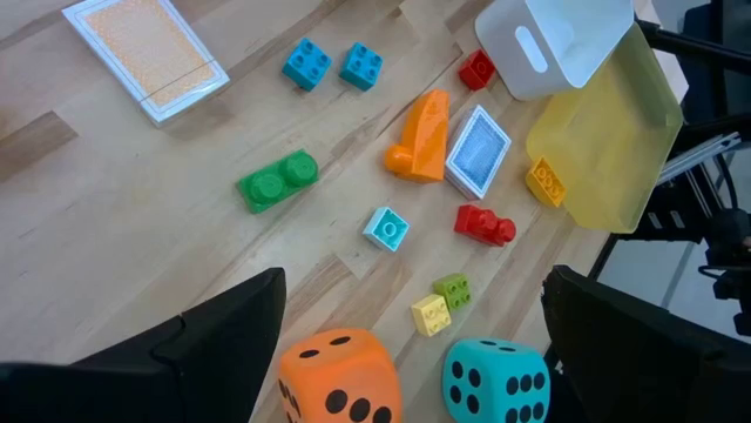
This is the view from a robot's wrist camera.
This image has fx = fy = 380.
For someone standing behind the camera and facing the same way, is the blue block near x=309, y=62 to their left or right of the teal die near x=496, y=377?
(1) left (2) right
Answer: (1)
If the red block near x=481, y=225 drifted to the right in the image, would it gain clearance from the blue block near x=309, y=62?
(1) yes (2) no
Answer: (1)
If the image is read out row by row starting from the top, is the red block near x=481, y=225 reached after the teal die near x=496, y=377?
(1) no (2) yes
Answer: (1)
